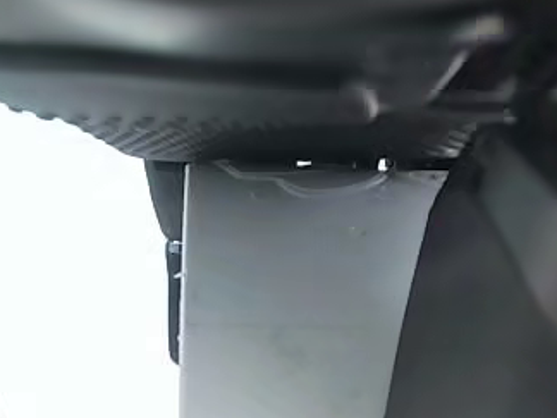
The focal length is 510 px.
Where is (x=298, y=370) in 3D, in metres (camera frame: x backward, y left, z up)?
(-0.082, -0.003, -0.027)

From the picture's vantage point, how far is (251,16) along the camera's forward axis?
0.047 meters

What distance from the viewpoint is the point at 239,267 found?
0.087 metres

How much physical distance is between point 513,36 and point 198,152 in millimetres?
50

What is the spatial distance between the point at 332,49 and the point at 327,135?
0.068 feet

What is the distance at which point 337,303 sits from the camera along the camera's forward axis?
8.2cm

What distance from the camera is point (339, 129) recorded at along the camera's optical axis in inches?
2.56

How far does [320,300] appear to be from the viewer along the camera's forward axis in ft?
0.271

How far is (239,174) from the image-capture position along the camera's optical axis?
0.091 m

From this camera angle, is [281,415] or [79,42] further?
[281,415]

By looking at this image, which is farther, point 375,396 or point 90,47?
point 375,396

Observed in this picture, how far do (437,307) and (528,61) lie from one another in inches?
1.12

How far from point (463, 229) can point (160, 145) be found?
4.6cm

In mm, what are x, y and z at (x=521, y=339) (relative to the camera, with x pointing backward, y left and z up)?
(-47, -23, -12)

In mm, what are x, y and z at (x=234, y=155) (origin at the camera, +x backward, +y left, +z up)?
(-87, 7, 8)

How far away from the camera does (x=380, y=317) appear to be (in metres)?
0.080

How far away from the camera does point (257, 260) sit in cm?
8.7

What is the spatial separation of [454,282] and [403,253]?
0.086 ft

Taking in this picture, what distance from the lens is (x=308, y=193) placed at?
3.51 inches

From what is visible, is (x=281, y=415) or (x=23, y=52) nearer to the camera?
(x=23, y=52)

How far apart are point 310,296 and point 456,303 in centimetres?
3.0
